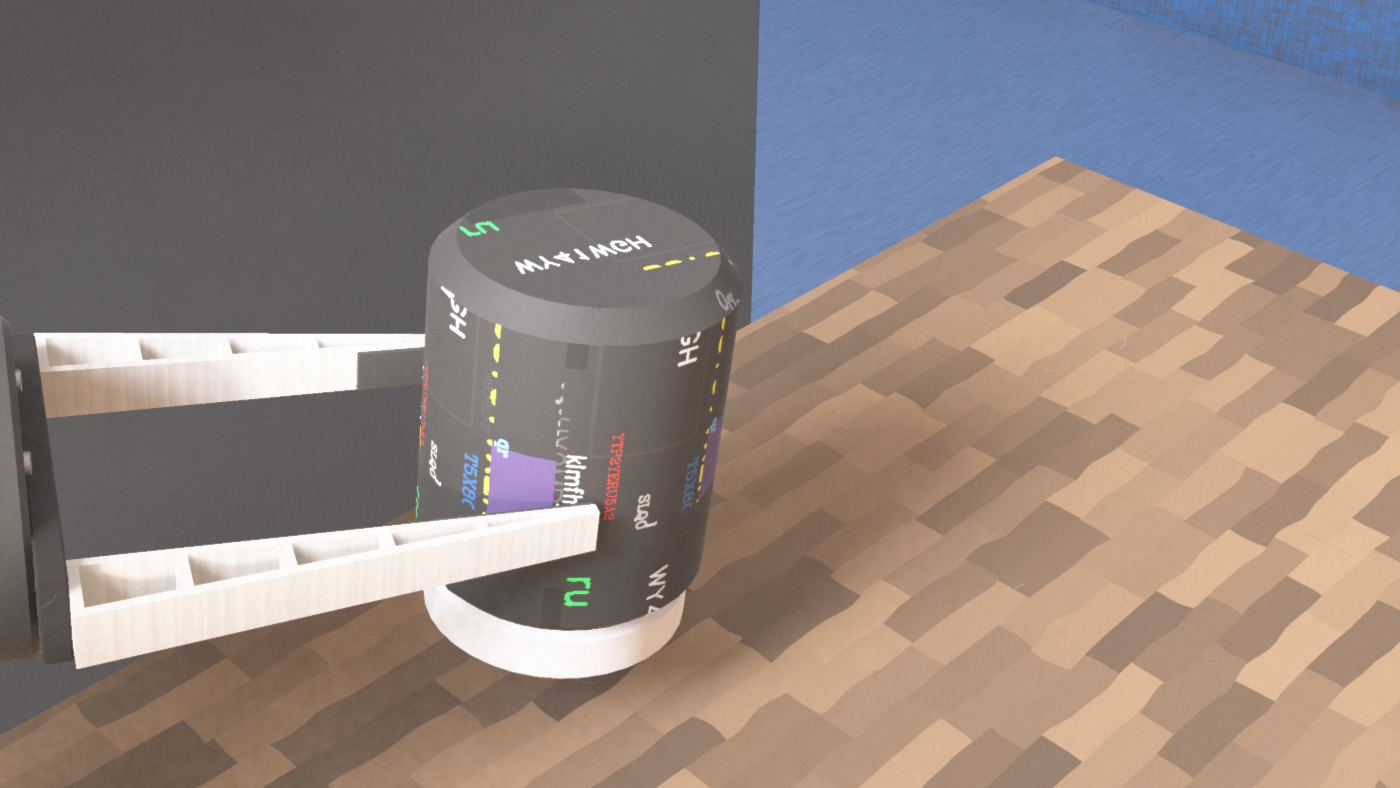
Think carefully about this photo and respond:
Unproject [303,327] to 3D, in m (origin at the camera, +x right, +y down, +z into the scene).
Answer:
(-0.161, -0.027, 0.724)

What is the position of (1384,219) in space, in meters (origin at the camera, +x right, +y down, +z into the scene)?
(0.807, -0.206, 2.105)

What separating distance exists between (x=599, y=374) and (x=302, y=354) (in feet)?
0.313

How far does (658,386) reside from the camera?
15.65 inches

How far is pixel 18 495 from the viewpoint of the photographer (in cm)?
35.8

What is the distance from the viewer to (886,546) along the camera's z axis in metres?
0.532

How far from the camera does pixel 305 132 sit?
68.4 cm

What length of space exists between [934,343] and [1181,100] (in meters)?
1.869

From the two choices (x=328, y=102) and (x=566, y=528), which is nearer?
(x=566, y=528)

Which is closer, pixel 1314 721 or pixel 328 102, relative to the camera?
pixel 1314 721

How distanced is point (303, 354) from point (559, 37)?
0.348 meters

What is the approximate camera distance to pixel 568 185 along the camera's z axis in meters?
0.803

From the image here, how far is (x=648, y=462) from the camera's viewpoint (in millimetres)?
408

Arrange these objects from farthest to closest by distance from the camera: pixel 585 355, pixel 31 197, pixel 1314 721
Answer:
1. pixel 31 197
2. pixel 1314 721
3. pixel 585 355

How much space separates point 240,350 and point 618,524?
0.112 m

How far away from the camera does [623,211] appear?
432 mm

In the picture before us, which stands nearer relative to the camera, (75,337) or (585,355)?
(585,355)

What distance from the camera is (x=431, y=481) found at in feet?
1.398

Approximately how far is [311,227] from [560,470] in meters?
0.337

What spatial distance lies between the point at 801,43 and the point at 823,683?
2.110 meters

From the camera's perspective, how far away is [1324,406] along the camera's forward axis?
1.948ft

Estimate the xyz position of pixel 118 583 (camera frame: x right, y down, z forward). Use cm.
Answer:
(-12.0, 3.9, 36.8)

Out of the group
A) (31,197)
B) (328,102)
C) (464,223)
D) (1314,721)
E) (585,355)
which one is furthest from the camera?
(328,102)
